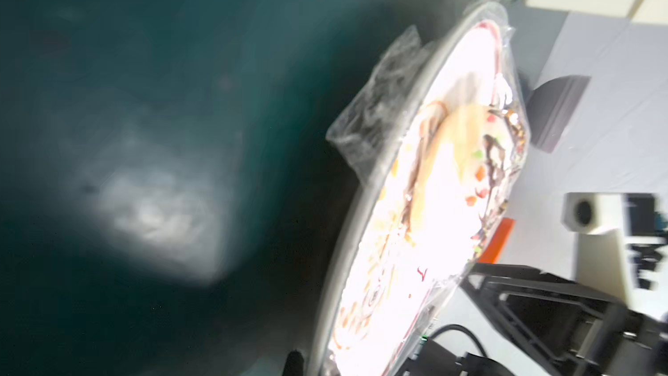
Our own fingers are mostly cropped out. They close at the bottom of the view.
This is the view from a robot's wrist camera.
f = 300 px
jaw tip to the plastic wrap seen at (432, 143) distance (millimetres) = 88
